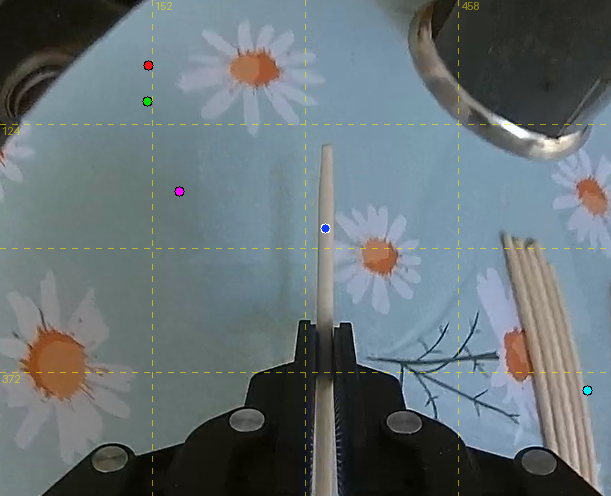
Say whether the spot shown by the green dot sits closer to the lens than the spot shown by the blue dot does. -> no
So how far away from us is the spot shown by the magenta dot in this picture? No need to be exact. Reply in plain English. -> I'd say 17 cm.
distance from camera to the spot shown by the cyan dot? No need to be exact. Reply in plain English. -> 16 cm, roughly.
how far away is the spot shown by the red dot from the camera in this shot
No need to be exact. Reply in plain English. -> Around 19 cm.
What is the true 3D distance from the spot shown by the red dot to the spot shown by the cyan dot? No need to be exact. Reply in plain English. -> roughly 26 cm
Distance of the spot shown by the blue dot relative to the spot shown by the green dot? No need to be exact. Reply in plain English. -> About 10 cm, straight-line.
